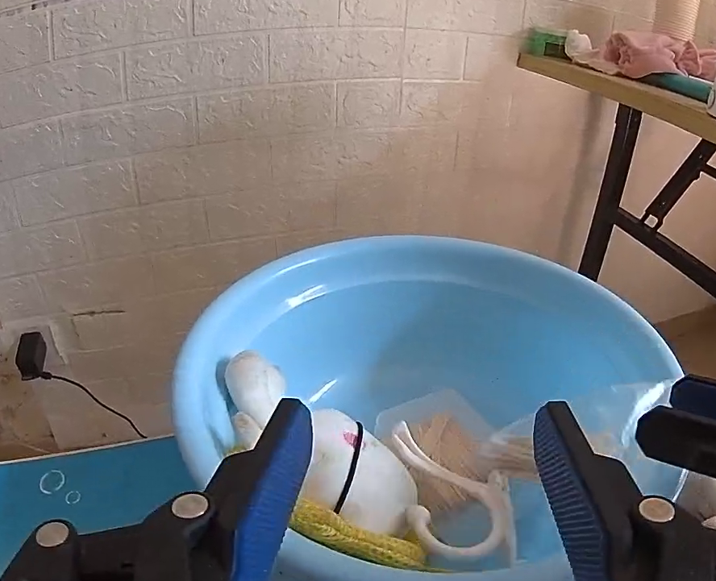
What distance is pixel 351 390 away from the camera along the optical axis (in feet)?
1.08

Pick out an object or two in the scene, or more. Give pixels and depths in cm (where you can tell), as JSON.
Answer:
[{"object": "white brick-pattern wall", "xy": [273, 50], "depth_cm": 59.6}, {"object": "white plastic hook", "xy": [500, 518]}, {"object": "pink cloth", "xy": [652, 54], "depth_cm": 51.5}, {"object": "light blue plastic basin", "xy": [418, 300], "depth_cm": 33.5}]

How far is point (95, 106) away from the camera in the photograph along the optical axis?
0.56 meters

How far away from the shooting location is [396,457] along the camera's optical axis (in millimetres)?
220

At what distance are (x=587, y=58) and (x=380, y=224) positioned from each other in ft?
1.35

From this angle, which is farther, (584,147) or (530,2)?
(584,147)

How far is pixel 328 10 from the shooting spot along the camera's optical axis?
584 millimetres

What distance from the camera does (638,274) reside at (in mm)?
1056

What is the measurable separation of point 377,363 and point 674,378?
19.4cm

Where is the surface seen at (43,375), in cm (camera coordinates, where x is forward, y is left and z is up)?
(67.7, 51.3, -13.7)

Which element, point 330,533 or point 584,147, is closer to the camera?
point 330,533

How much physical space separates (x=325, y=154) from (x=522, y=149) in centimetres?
34.0

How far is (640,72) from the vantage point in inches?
20.97

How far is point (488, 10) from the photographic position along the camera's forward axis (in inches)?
24.95

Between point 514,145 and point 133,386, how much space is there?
78.0 cm

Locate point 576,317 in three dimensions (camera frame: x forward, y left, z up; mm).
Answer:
(284, -134, -17)

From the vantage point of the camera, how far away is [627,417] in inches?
7.27

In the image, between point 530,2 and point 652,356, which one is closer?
point 652,356
